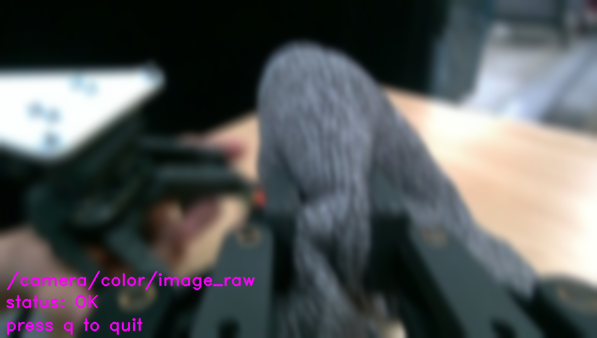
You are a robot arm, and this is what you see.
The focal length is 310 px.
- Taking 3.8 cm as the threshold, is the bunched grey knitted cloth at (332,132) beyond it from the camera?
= Yep.
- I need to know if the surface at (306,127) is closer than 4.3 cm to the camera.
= Nope.
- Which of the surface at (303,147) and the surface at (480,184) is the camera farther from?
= surface at (480,184)
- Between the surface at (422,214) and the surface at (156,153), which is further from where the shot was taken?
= surface at (156,153)
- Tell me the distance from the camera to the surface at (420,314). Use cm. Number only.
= 6.1
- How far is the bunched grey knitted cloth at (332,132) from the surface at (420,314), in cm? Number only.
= 4.9
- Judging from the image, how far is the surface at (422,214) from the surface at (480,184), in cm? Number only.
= 27.9
